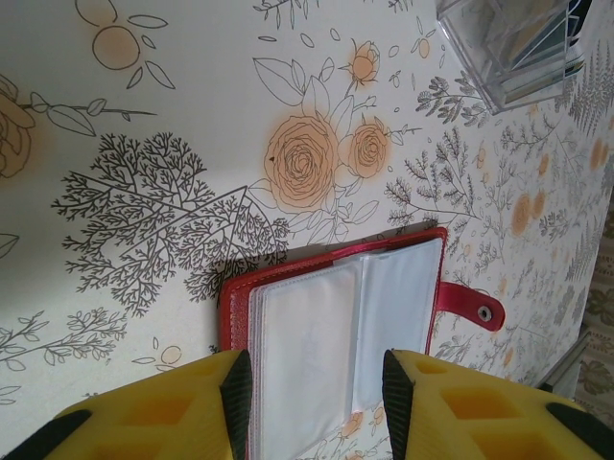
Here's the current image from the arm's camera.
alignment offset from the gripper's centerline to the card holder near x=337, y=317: right by 1.1 centimeters, down by 4.4 centimeters
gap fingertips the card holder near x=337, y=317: 8.6 centimeters
